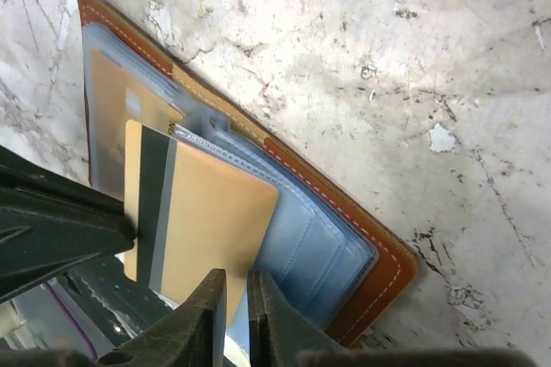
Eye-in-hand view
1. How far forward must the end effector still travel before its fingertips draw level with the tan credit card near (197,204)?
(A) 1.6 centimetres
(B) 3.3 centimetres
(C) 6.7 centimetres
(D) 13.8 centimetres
A
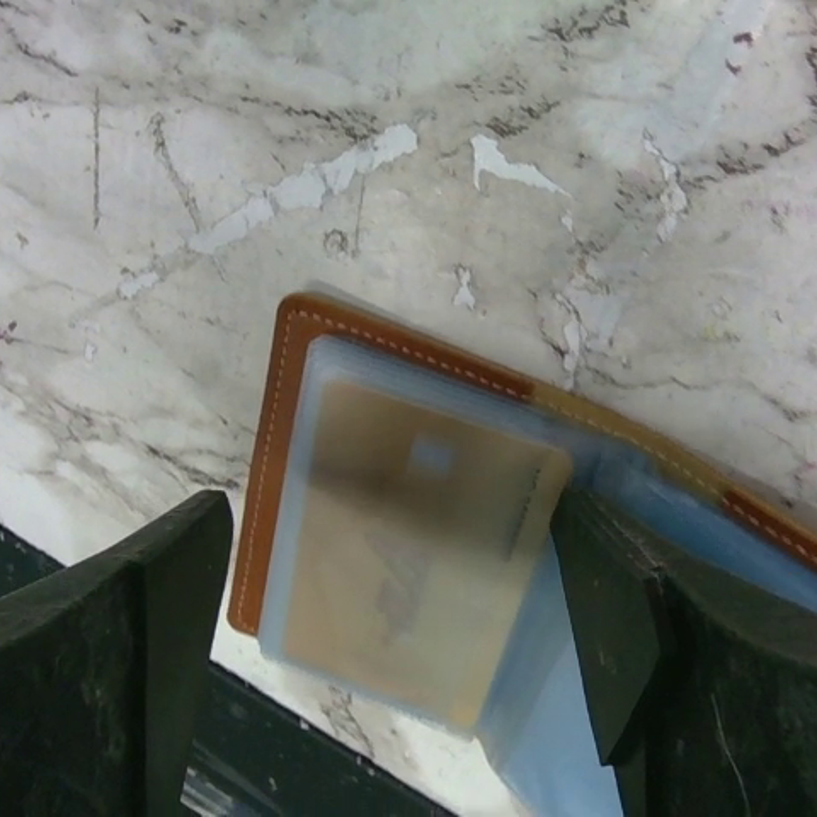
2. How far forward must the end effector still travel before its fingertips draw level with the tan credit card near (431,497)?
0.8 centimetres.
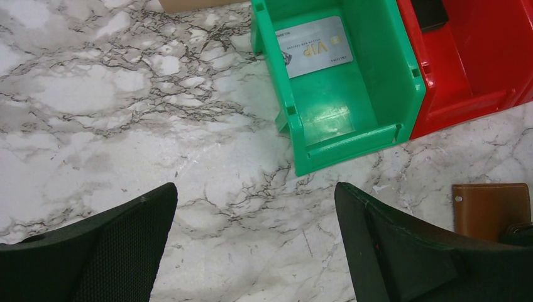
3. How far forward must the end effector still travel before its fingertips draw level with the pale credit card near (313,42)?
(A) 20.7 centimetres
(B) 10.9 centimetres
A
